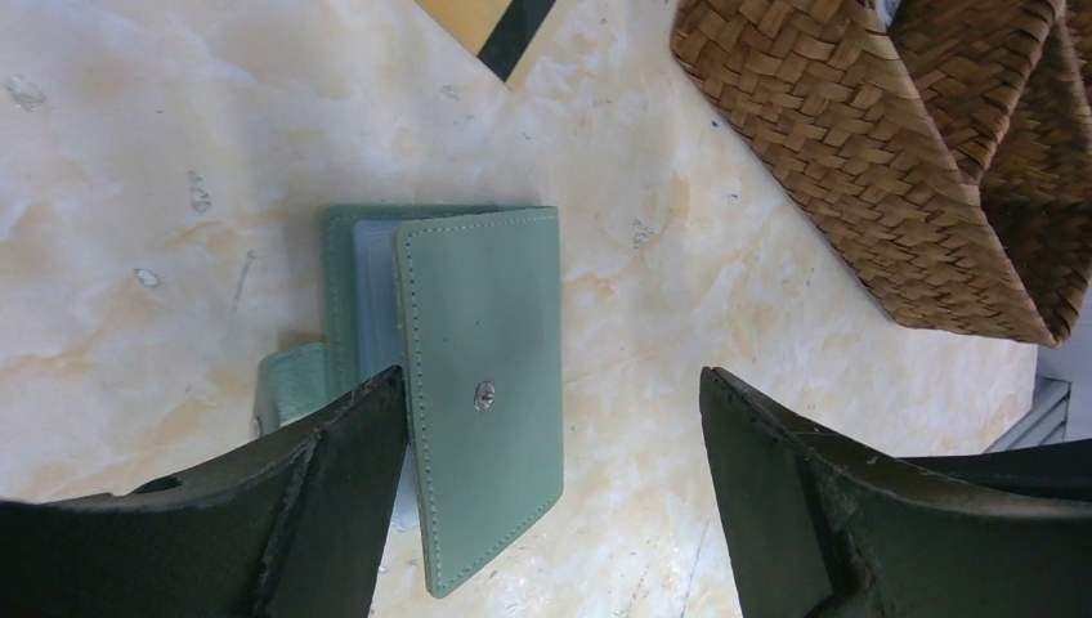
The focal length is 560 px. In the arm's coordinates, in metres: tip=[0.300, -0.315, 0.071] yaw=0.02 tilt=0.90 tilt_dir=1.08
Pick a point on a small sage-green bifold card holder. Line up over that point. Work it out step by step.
Small sage-green bifold card holder: pixel (442, 271)
Going straight down, the gripper lands at: (512, 363)
Gap right in the image ≈ -0.025 m
Gap up in the image ≈ 0.030 m
Image right, in the arm's axes = (cos(yaw), sin(yaw)) = (cos(0.02), sin(0.02)) = (1.000, 0.020)
Image up, in the arm's axes = (-sin(yaw), cos(yaw)) = (-0.020, 1.000)
Move = gap right × image right + gap up × image up = -0.025 × (1.000, 0.020) + 0.030 × (-0.020, 1.000) = (-0.026, 0.029) m
Goal = tip + move = (0.300, -0.315) + (-0.026, 0.029) = (0.274, -0.286) m
Distance to move = √((-0.026)² + 0.029²) = 0.039 m
Lined up already (within 0.02 m)? 0.039 ≥ 0.02, so no
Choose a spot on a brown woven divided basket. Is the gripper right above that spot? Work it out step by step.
Brown woven divided basket: pixel (916, 129)
Going straight down, the gripper lands at: (512, 363)
Gap right in the image ≈ 0.136 m
Gap up in the image ≈ 0.076 m
Image right, in the arm's axes = (cos(yaw), sin(yaw)) = (cos(0.02), sin(0.02)) = (1.000, 0.020)
Image up, in the arm's axes = (-sin(yaw), cos(yaw)) = (-0.020, 1.000)
Move = gap right × image right + gap up × image up = 0.136 × (1.000, 0.020) + 0.076 × (-0.020, 1.000) = (0.134, 0.079) m
Goal = tip + move = (0.300, -0.315) + (0.134, 0.079) = (0.434, -0.236) m
Distance to move = √(0.134² + 0.079²) = 0.156 m
Lined up (within 0.02 m)? 0.156 ≥ 0.02, so no
